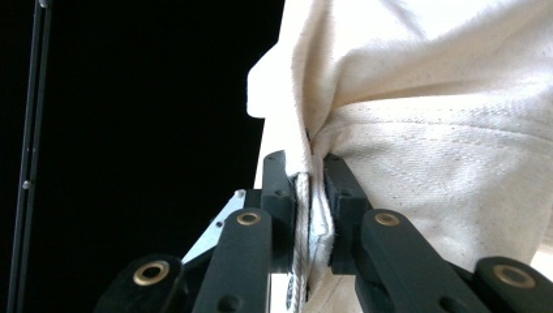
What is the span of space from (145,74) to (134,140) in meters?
0.24

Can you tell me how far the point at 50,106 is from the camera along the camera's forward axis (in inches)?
34.69

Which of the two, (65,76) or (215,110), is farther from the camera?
(215,110)

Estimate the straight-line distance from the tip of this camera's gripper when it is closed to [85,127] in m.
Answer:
1.06

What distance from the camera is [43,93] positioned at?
2.841 ft

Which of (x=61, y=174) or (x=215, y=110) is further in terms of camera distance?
(x=215, y=110)

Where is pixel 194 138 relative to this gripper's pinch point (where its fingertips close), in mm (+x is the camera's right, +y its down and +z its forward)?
(-336, -77, 1032)

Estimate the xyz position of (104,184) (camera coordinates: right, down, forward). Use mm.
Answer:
(-610, 101, 1005)

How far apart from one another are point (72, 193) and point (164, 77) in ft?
1.68

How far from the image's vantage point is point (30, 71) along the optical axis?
2.756ft

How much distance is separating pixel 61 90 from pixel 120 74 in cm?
18.0

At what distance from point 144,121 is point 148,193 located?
276 mm

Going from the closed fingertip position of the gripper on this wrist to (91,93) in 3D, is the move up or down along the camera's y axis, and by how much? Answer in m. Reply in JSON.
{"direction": "up", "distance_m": 0.217}

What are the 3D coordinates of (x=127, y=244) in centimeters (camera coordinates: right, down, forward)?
(-57.2, 34.0, 108.4)

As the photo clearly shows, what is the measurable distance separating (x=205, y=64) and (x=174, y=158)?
0.39 metres

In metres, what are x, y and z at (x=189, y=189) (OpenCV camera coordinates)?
(-0.357, 0.139, 1.175)

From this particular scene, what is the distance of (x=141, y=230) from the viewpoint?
43.35 inches

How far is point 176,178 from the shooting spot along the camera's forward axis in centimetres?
113.8

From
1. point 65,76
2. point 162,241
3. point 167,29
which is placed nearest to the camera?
point 65,76

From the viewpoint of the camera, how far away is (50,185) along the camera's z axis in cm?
91.6

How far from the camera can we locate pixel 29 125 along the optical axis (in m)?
0.86

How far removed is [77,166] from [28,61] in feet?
1.12

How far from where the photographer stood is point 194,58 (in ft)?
3.55

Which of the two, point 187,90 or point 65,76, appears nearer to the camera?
point 65,76

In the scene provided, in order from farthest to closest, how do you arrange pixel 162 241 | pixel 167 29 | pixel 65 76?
pixel 162 241 → pixel 167 29 → pixel 65 76

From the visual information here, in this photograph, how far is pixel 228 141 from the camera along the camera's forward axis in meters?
1.20
